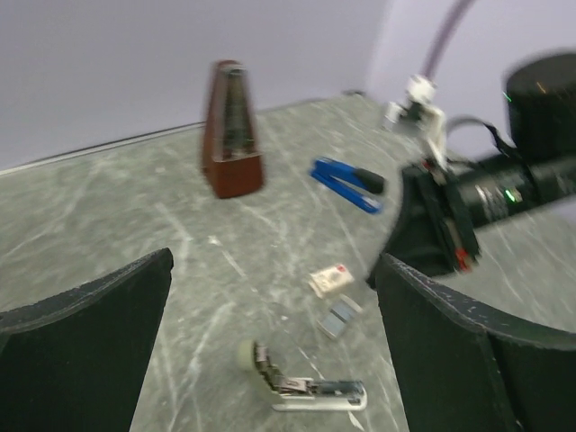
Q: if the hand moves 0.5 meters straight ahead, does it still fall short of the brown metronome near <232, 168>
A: Nope
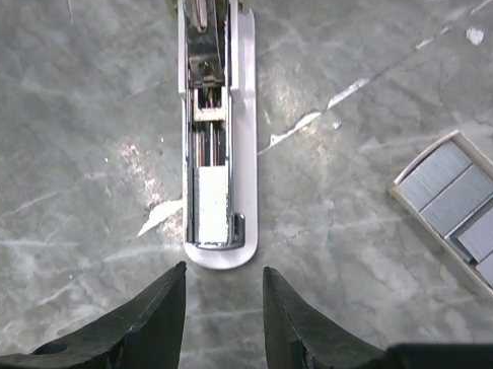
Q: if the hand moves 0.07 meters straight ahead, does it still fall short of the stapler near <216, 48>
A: Nope
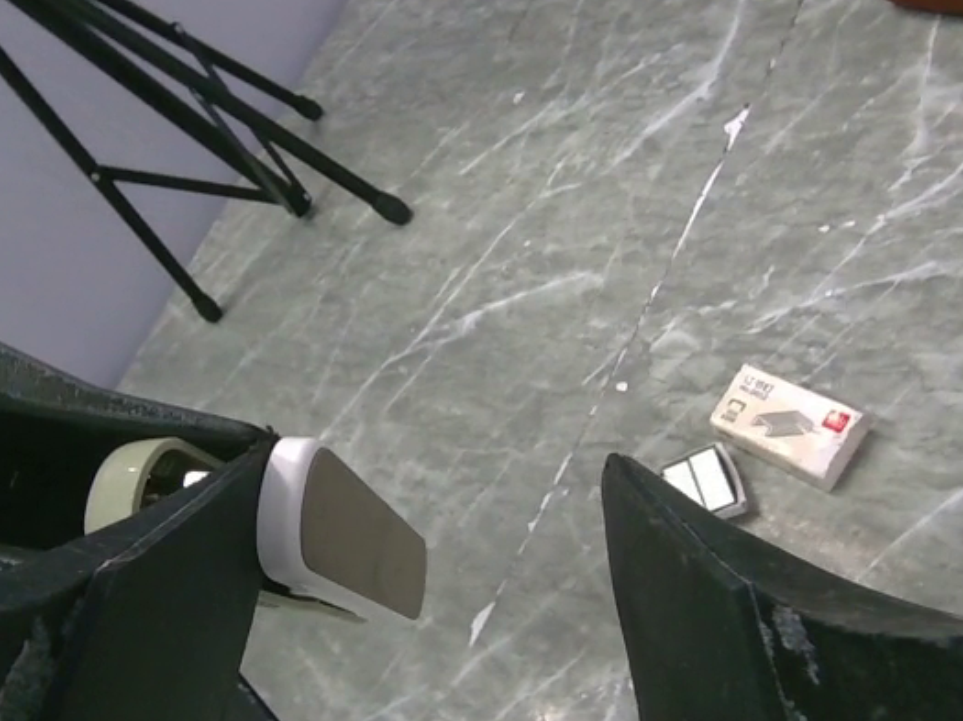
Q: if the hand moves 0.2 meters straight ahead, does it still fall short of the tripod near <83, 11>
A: Yep
